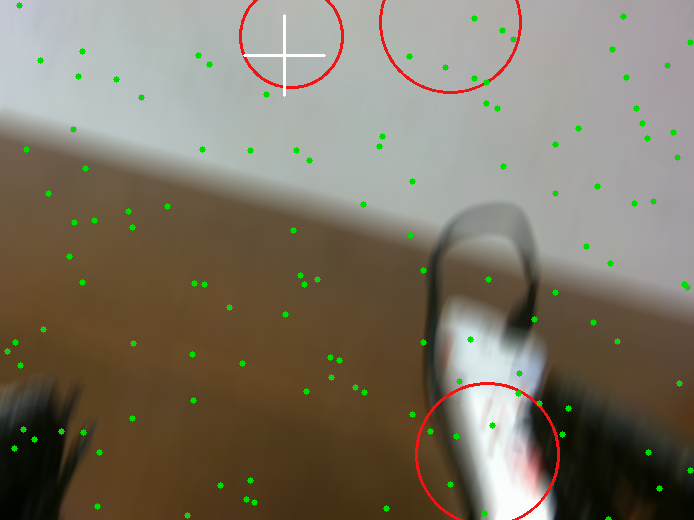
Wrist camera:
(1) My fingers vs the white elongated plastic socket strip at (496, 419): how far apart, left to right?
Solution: right by 0.139 m
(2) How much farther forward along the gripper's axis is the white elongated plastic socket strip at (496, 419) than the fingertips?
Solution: 0.172 m
